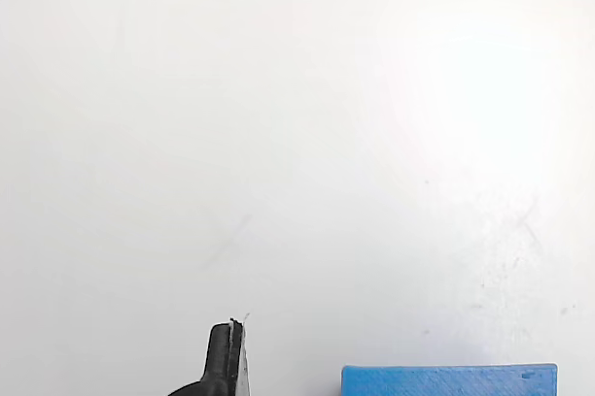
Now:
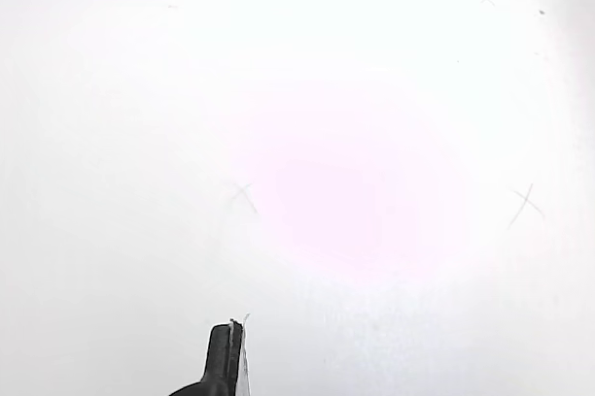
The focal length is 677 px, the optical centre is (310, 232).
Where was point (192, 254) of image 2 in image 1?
out of view
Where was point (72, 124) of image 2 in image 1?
[591, 146]
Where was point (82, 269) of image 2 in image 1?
out of view
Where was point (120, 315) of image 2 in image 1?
out of view
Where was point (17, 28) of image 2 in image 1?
[470, 14]
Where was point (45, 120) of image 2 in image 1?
[558, 139]
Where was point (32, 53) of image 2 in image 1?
[508, 51]
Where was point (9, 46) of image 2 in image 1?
[470, 36]
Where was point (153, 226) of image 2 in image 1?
out of view
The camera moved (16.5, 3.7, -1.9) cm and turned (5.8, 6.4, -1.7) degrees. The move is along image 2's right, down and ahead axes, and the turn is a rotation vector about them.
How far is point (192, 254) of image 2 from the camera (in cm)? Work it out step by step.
Same point in image 1: out of view, so can't triangulate
Estimated depth ~ 22.5 cm
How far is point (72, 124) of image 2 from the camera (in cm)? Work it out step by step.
Same point in image 1: (591, 146)
Lens distortion: too large to triangulate
Estimated depth ~ 24.2 cm
